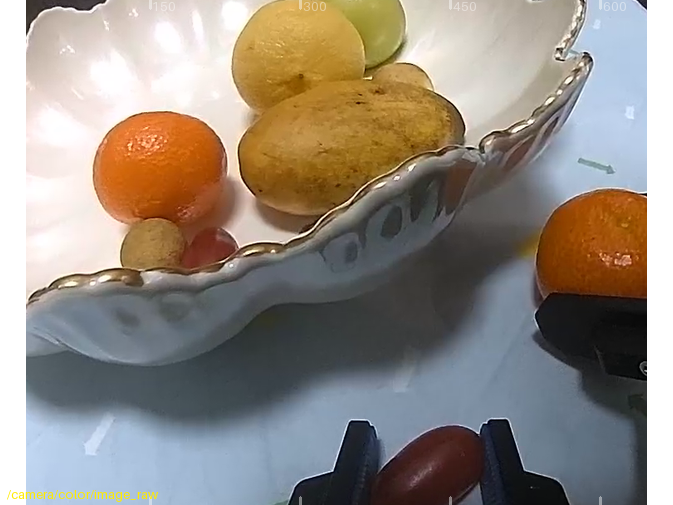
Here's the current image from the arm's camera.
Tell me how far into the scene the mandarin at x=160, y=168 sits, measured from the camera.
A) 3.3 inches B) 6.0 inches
B) 6.0 inches
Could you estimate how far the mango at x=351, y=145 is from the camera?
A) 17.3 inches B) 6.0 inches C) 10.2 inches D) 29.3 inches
B) 6.0 inches
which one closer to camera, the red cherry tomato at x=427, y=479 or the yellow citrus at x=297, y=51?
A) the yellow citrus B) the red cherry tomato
B) the red cherry tomato
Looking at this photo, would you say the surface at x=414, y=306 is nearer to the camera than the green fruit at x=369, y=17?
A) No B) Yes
B) Yes
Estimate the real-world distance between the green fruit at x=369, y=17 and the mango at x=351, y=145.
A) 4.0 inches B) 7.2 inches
A) 4.0 inches
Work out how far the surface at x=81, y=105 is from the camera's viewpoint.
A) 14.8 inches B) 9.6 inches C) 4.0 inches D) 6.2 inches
B) 9.6 inches
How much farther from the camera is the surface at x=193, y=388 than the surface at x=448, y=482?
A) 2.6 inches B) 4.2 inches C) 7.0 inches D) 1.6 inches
D) 1.6 inches
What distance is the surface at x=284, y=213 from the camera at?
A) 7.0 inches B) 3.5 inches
A) 7.0 inches
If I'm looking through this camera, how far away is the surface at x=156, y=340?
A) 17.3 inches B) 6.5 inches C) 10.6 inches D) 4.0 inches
D) 4.0 inches
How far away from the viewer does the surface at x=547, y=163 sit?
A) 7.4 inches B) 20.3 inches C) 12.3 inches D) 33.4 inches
A) 7.4 inches
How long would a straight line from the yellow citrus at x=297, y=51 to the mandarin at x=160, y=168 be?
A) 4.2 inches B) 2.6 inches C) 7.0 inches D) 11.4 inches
B) 2.6 inches
